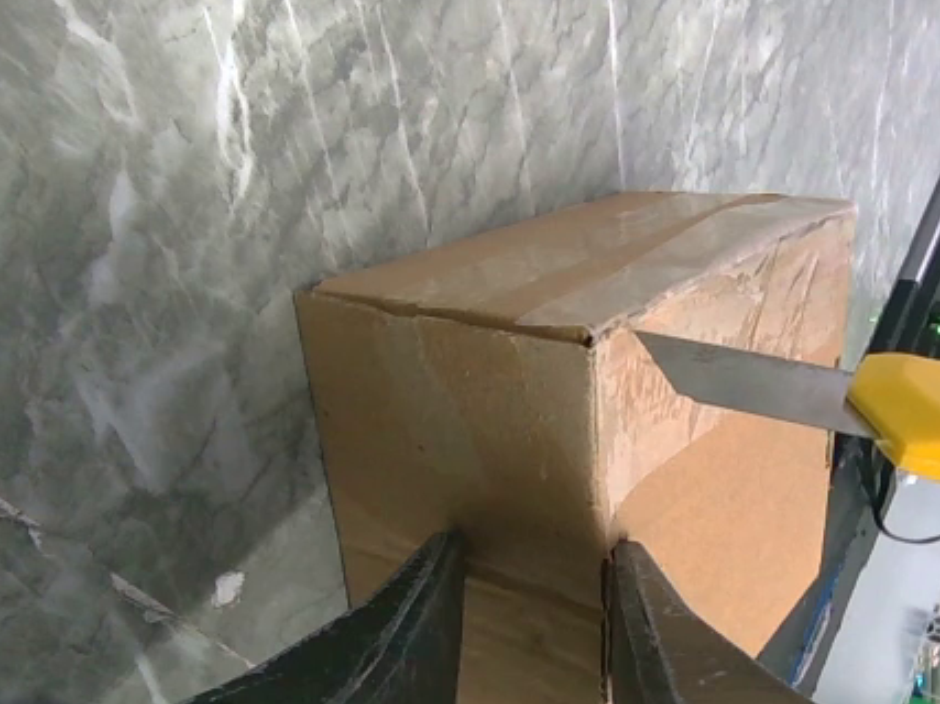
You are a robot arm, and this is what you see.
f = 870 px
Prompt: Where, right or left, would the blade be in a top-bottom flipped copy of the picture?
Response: right

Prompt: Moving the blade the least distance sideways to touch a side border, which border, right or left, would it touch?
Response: right

